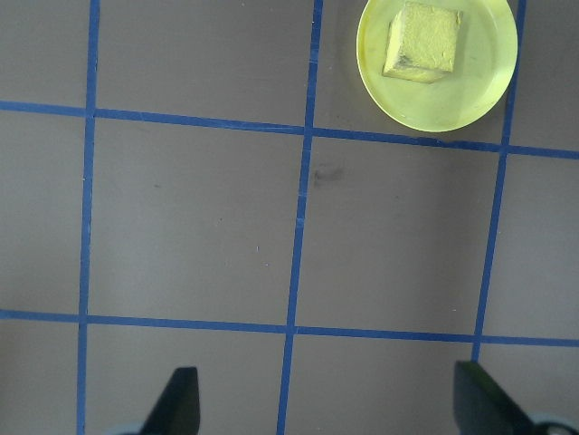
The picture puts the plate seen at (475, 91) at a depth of 0.484m.
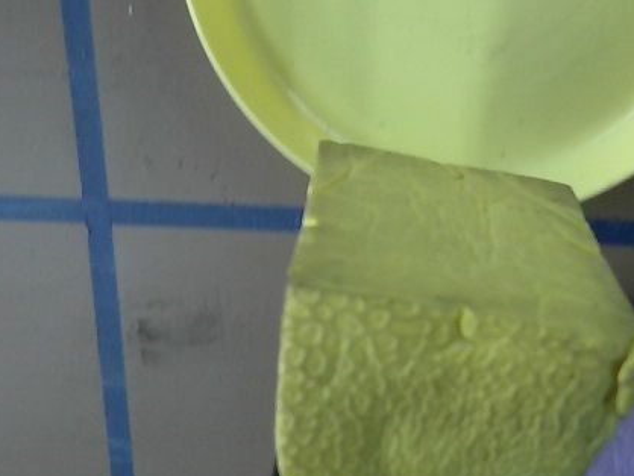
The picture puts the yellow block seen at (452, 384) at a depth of 0.106m.
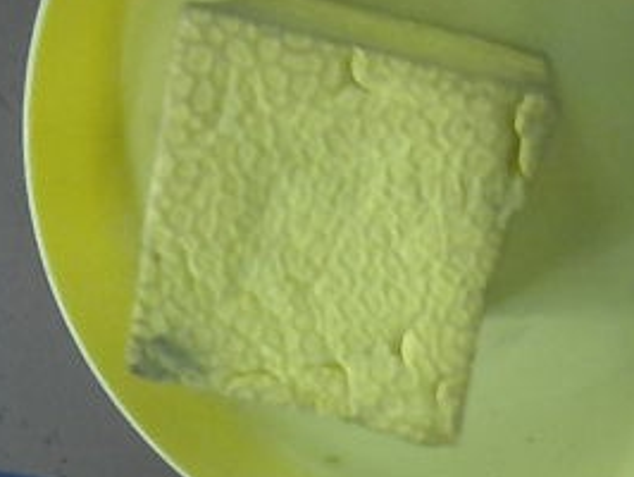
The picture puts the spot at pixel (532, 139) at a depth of 0.164m.
